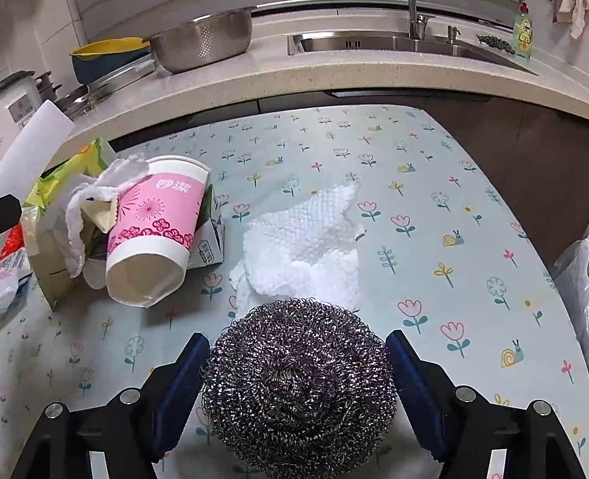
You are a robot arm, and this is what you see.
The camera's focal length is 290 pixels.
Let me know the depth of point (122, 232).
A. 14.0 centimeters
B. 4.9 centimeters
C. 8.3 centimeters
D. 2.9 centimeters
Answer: A.
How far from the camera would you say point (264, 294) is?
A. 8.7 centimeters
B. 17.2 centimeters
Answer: B.
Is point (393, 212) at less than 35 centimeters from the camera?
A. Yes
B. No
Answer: A.
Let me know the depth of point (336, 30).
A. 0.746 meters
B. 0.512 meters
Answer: A.
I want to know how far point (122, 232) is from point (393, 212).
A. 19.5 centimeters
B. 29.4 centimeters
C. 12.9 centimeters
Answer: A.
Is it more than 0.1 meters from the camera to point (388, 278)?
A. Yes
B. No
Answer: A.
